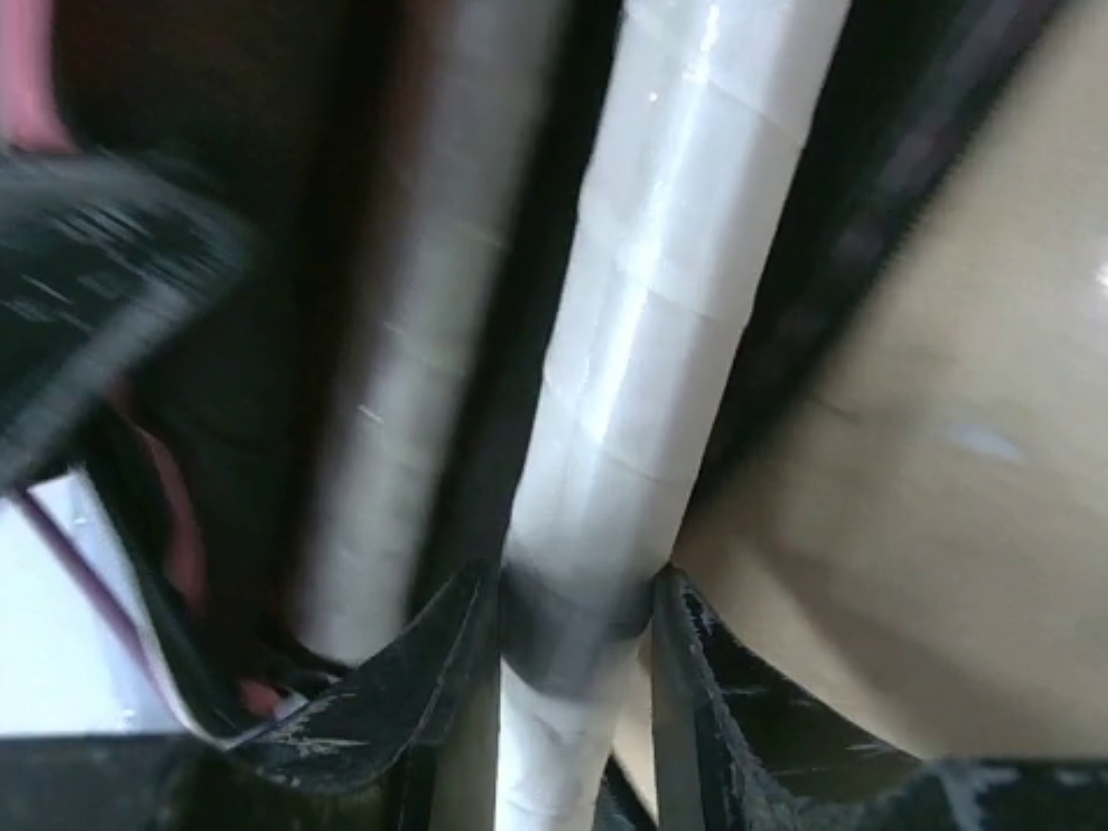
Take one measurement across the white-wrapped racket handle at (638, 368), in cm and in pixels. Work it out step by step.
Actual size ≈ 2.4 cm
Opposite edges: (551, 344), (722, 391)
Size in pixels = sqrt((722 - 551)^2 + (391 - 344)^2) = 177 px
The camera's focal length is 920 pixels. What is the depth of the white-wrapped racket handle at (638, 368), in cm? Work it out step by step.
Depth = focal length * actual size / size in pixels = 920 * 2.4 / 177 = 12.5 cm
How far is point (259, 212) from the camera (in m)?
0.103
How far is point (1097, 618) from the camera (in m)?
0.122
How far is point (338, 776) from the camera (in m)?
0.067
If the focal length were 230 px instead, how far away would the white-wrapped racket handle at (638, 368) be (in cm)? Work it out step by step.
Depth = focal length * actual size / size in pixels = 230 * 2.4 / 177 = 3.1 cm
